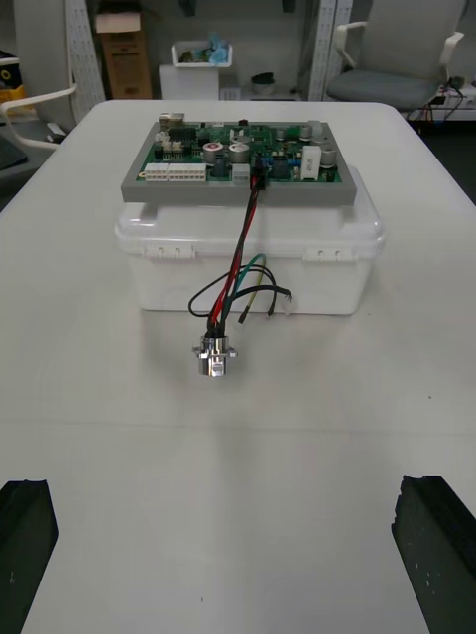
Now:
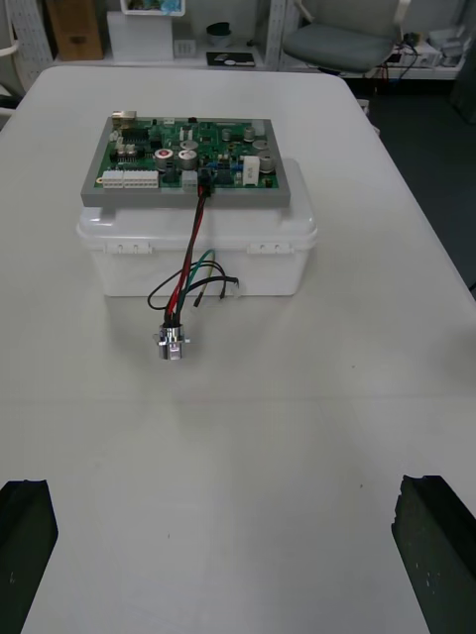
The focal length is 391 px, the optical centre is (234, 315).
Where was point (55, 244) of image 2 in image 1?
[92, 255]
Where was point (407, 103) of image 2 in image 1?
[452, 143]
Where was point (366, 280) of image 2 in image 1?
[436, 301]
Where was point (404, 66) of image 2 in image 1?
[448, 108]
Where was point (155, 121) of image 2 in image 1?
[203, 124]
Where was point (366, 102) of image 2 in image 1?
hidden
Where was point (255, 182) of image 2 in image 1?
[315, 176]
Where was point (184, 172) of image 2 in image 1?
[235, 166]
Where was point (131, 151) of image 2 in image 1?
[177, 148]
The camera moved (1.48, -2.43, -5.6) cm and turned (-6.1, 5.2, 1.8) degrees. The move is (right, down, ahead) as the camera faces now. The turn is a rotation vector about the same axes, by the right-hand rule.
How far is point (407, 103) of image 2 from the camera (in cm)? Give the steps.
Same point in image 1: (452, 143)
Lens distortion: small
Without the rotation = (452, 143) rotated by (6.1, -5.2, -1.8) degrees = (412, 94)
Shift in y = 94 - 103 = -9 px, too small to triangulate
Depth by eye ~ 263.1 cm
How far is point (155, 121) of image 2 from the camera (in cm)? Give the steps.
Same point in image 1: (203, 124)
Lens distortion: small
Without the rotation = (203, 124) rotated by (6.1, -5.2, -1.8) degrees = (157, 68)
Shift in y = 68 - 121 = -53 px
Pixels from centre = 68 - 315 = -247 px
Depth = (focal length * move down - pixels from centre * move ahead) / shift = (391 * (-2.43) - (-247) * (-5.6)) / (-53) = (-950.13 - 1383.2) / (-53) = -2333.33 / (-53) = 44.0 cm
